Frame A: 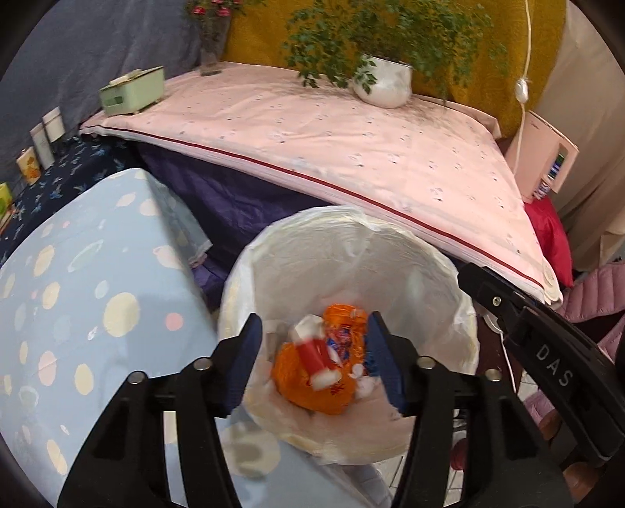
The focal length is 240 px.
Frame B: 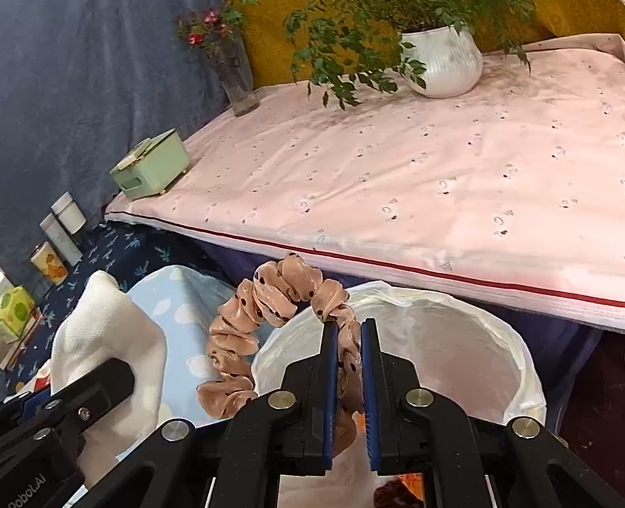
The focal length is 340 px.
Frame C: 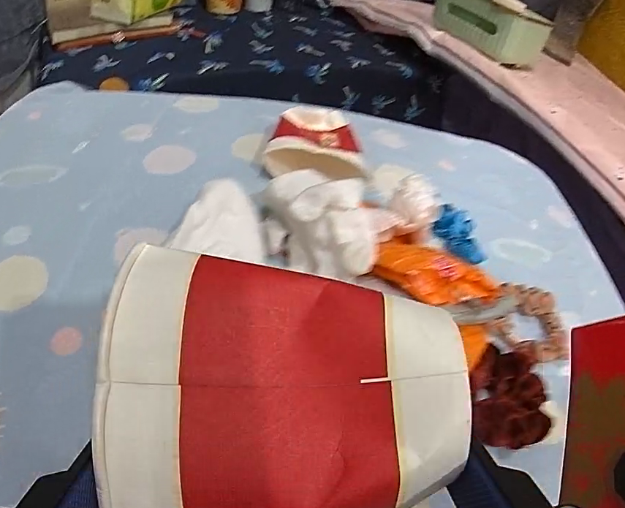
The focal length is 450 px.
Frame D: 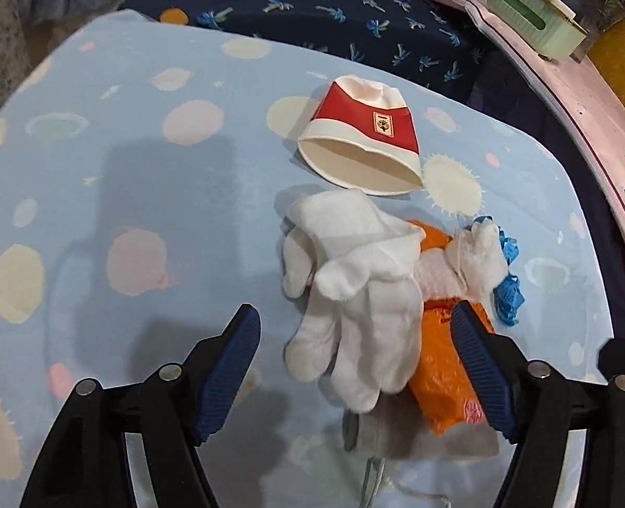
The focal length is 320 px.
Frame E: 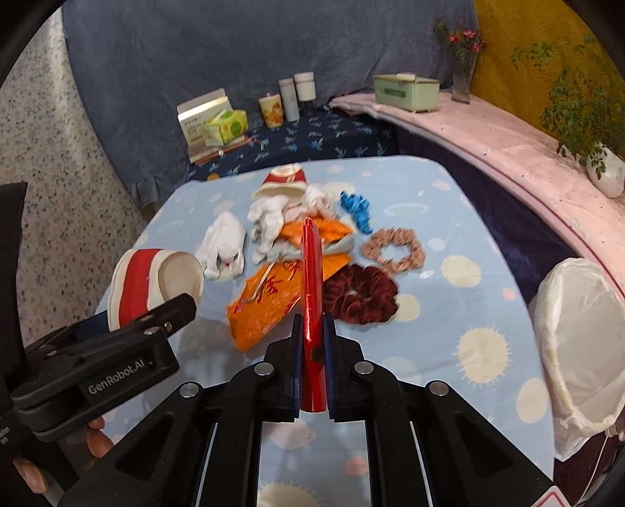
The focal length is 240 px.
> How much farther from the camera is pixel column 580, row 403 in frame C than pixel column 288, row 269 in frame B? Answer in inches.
0.8
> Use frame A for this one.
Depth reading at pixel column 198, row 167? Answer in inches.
23.4
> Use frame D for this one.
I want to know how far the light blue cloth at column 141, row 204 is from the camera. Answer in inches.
7.2
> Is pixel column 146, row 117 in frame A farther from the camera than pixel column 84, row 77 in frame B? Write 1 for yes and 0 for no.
0
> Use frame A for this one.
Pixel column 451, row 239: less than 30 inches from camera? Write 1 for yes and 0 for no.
1
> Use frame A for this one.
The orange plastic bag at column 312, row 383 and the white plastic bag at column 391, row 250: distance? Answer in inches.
7.9
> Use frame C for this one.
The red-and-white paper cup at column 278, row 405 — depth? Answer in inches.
3.5
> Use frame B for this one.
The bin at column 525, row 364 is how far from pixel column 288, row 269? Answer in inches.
7.3
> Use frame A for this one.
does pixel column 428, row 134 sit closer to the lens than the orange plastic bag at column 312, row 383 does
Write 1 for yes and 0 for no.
0
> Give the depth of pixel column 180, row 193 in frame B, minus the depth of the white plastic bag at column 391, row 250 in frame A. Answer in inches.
16.0
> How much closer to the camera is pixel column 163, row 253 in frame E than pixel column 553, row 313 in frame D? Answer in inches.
3.0
